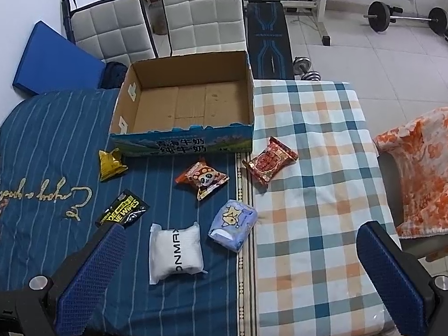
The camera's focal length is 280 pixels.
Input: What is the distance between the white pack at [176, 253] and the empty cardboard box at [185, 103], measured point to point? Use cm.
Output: 40 centimetres
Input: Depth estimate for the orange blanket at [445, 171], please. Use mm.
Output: 560 millimetres
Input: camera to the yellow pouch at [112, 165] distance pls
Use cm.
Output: 60 centimetres
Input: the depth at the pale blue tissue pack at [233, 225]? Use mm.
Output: 522 millimetres
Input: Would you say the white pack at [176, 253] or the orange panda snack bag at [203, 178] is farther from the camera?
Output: the orange panda snack bag
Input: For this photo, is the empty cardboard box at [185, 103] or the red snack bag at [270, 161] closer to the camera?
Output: the red snack bag
